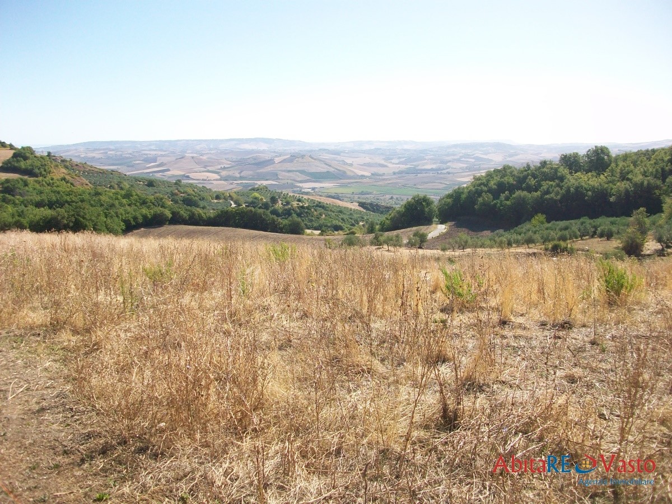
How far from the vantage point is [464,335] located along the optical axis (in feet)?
13.7

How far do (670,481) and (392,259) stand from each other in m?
5.39

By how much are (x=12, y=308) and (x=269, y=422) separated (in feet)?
12.3

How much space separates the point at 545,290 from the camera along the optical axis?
5426 millimetres

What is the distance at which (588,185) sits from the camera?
64.2m

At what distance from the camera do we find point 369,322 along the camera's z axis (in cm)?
441

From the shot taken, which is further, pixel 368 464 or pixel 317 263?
pixel 317 263

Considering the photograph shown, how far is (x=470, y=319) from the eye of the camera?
186 inches

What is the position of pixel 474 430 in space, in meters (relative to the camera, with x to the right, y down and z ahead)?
(0.88, 1.14, 2.37)

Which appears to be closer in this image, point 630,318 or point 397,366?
point 397,366

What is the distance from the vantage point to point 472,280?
225 inches

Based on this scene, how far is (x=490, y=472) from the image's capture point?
2.05m

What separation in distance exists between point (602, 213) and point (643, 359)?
73698 mm

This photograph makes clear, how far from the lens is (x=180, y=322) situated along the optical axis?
3.64 m

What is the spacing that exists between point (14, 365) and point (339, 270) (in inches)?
163

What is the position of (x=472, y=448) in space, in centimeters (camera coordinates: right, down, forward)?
(83, 120, 227)

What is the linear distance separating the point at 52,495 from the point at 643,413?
360cm

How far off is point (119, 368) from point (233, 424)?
129cm

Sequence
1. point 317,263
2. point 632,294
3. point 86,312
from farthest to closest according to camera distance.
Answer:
point 317,263 > point 632,294 > point 86,312

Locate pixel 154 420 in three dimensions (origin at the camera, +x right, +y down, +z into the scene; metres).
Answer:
(-1.28, 1.18, 2.61)

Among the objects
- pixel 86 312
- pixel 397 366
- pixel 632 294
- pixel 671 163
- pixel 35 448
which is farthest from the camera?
pixel 671 163

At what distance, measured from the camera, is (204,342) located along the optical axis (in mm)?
3201

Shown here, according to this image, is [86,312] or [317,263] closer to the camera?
[86,312]
